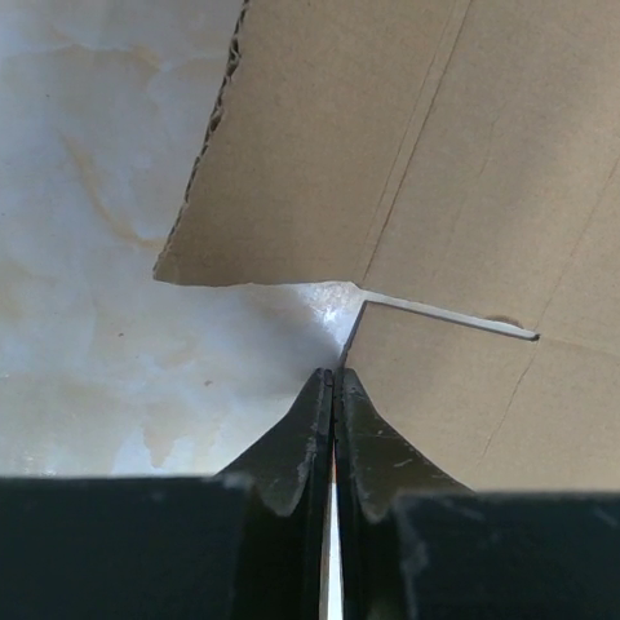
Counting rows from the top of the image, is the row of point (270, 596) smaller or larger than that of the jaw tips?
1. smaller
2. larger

2. larger

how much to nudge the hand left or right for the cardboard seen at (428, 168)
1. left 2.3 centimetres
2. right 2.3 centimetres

2. right 2.3 centimetres

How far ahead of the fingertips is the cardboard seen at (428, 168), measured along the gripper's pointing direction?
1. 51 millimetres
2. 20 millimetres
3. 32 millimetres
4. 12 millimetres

3. 32 millimetres

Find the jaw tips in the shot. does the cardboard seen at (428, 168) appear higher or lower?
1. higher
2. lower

1. higher

